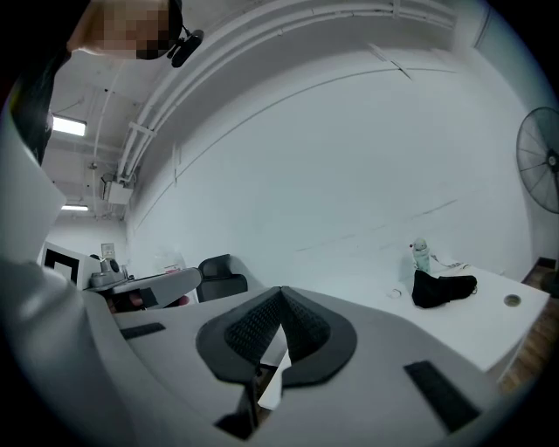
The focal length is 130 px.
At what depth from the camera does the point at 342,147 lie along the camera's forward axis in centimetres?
65.5

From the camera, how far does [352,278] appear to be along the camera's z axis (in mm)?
631

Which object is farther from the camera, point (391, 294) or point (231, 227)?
point (231, 227)

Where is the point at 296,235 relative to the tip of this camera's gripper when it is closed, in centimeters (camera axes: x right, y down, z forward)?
(10.6, 2.7, 65.1)

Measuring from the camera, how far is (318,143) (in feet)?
2.326

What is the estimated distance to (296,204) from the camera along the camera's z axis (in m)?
0.759

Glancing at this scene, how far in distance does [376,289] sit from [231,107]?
1.842 meters

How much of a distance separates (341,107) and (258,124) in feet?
1.974

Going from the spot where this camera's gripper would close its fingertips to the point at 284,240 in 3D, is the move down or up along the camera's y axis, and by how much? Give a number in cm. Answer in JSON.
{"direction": "down", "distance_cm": 6.2}

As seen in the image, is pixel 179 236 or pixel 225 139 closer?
pixel 225 139

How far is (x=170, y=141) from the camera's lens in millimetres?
1492

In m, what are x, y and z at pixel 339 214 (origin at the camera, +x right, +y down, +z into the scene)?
(0.321, -0.039, 0.669)

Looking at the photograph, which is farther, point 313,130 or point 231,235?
point 231,235

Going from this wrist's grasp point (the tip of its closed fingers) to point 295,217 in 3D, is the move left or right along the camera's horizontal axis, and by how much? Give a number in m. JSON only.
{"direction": "right", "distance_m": 0.101}

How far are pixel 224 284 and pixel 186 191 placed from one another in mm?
1026

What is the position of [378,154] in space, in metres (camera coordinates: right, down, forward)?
(0.548, -0.369, 0.579)

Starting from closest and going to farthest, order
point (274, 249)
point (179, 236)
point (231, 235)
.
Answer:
point (274, 249)
point (231, 235)
point (179, 236)

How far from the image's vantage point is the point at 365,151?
0.607m

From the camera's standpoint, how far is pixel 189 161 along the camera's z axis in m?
1.208

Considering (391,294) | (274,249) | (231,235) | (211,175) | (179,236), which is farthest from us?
(179,236)

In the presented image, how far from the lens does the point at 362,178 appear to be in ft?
2.031

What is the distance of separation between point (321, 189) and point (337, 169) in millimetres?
145

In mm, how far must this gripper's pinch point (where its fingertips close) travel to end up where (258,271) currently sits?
814

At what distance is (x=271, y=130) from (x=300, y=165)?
0.376 meters

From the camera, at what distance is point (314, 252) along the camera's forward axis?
0.716 m

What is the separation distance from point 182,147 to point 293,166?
1.537 meters

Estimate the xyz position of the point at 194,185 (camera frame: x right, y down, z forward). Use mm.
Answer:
(-842, -357, 1144)
